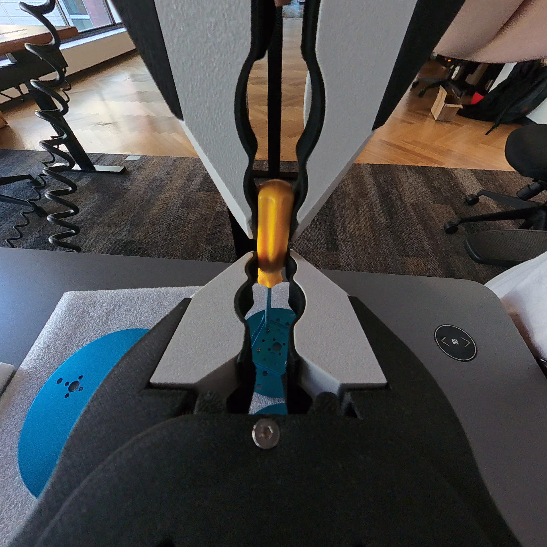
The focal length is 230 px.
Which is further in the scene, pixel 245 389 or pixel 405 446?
pixel 245 389

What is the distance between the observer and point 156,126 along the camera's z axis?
2292 mm

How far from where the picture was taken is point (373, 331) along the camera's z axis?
79mm

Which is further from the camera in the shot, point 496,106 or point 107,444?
point 496,106

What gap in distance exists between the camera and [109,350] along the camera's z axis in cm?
20.6

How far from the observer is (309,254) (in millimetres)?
1234

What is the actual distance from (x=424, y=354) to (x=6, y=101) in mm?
4550

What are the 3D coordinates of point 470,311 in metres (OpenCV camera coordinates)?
(0.198, 0.039, 0.231)

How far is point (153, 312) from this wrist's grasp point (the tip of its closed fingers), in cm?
15.4

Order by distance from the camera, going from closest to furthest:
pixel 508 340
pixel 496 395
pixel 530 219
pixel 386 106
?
pixel 386 106
pixel 496 395
pixel 508 340
pixel 530 219

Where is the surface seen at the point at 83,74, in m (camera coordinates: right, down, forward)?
(-2.864, -2.989, 3.452)

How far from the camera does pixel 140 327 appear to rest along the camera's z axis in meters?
0.222

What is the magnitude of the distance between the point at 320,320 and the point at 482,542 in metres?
0.056

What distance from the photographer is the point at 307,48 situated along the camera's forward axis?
68 mm

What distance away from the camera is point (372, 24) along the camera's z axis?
6.0 cm

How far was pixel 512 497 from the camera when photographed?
0.487 feet

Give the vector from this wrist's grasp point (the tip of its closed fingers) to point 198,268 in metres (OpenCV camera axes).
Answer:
(-0.088, 0.008, 0.118)

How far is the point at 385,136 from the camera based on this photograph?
2.122 metres

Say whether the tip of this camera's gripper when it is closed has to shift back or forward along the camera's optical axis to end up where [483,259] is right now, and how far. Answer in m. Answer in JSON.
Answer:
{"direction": "forward", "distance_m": 0.257}

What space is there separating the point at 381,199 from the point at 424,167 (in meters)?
0.619

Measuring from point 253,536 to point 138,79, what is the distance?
482.4 centimetres

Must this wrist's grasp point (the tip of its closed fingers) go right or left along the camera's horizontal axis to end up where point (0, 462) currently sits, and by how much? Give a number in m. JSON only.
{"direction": "left", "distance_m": 0.191}

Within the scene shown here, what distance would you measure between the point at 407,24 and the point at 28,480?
298 mm

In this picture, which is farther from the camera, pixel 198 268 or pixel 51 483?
pixel 198 268

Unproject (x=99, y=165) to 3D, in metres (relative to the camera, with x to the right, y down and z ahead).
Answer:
(-1.344, -0.836, 1.771)

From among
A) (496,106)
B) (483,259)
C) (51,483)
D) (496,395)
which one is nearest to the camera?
(51,483)
